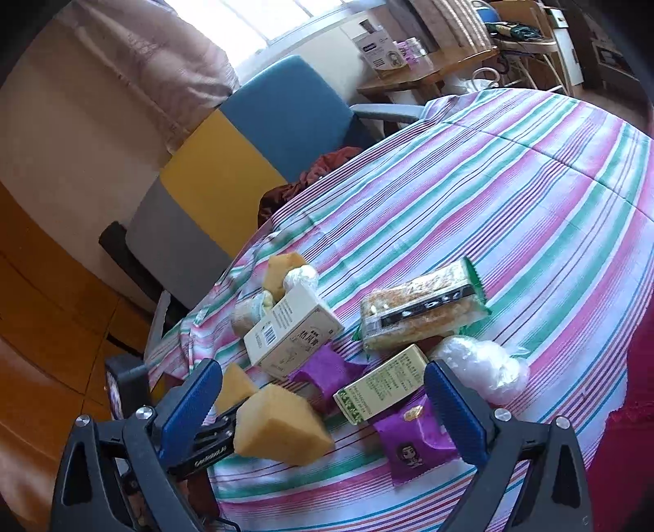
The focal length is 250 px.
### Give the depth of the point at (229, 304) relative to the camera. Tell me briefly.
I'd say 18.3 inches.

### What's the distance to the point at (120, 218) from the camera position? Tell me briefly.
That's 40.1 inches.

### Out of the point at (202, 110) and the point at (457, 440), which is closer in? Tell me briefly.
the point at (457, 440)

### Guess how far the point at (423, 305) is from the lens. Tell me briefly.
The depth is 7.0 inches.

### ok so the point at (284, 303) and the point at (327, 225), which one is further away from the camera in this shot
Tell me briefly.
The more distant is the point at (327, 225).

